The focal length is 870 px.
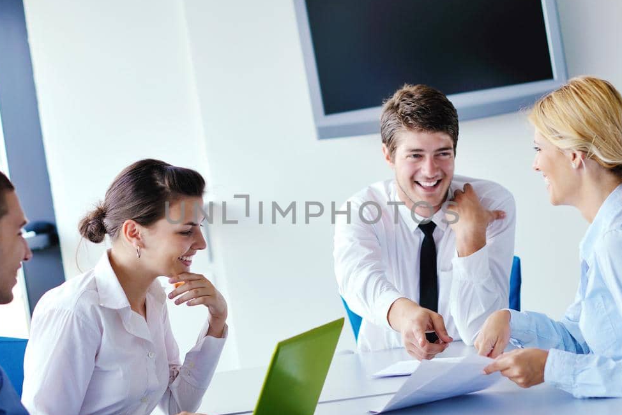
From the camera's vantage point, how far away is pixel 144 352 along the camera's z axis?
2067 millimetres

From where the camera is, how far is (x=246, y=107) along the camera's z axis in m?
4.15

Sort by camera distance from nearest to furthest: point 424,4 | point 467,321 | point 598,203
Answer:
point 598,203, point 467,321, point 424,4

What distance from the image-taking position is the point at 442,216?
9.20 feet

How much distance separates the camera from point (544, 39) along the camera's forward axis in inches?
150

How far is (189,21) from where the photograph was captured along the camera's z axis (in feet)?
13.7

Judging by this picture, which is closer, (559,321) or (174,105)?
(559,321)

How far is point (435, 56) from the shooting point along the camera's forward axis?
3.93m

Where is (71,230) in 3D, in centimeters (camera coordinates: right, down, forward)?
(-124, 12, 448)

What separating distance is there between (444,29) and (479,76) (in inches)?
10.4

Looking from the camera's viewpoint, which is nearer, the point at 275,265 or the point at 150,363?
the point at 150,363

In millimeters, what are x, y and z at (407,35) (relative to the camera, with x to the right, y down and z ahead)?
(435, -779, 3936)

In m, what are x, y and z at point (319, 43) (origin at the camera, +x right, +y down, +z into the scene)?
(0.04, -0.75, 4.00)

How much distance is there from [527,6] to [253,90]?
4.29 ft

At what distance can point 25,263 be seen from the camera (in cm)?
474

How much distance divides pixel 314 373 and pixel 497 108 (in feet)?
7.96

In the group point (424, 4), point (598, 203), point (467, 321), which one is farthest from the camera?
point (424, 4)

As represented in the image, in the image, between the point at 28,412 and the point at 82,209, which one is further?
the point at 82,209

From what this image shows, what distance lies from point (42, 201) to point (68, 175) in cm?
19

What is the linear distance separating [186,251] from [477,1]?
2.23 m

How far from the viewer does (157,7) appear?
4.33 m

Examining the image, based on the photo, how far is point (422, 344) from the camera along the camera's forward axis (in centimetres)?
213

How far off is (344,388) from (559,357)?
0.58 meters
